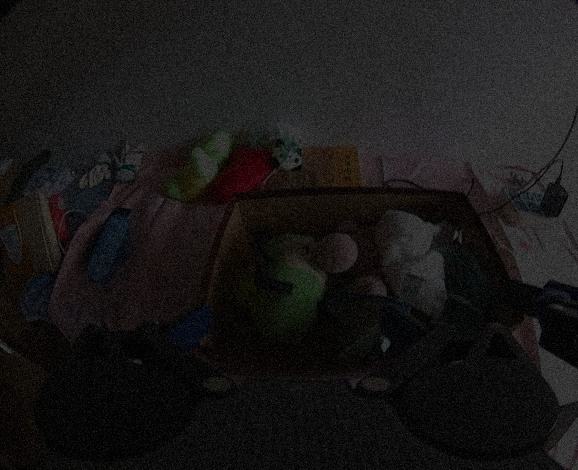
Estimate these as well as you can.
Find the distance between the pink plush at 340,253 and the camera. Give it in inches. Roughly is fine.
10 inches
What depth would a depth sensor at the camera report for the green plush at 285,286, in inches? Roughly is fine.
9 inches
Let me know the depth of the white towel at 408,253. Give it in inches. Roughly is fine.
10 inches
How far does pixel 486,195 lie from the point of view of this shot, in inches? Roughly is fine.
18 inches
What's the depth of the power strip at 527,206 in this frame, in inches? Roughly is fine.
16 inches
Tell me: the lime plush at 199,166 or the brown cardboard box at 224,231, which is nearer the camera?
the brown cardboard box
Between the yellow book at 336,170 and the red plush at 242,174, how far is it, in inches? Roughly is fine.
7 inches
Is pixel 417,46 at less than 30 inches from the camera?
yes
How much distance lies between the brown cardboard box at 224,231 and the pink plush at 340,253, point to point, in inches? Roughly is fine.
6 inches
